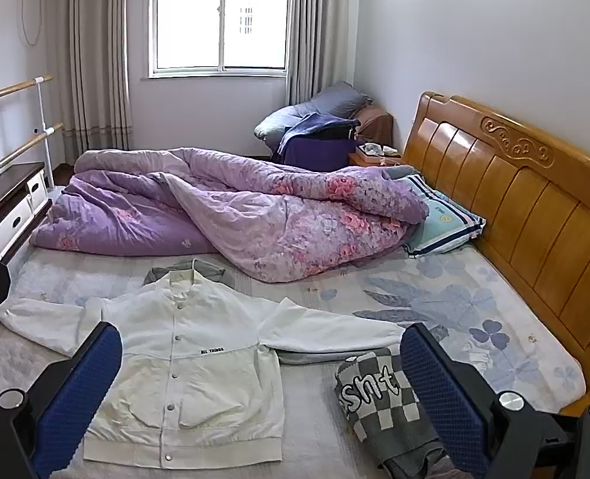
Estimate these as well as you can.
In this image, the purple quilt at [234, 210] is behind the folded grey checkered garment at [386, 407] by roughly 0.60m.
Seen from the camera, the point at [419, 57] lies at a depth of 2.10m.
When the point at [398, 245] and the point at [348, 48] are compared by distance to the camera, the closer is the point at [398, 245].
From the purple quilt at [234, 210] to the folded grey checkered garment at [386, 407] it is 0.88m.
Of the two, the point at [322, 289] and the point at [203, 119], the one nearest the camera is the point at [322, 289].
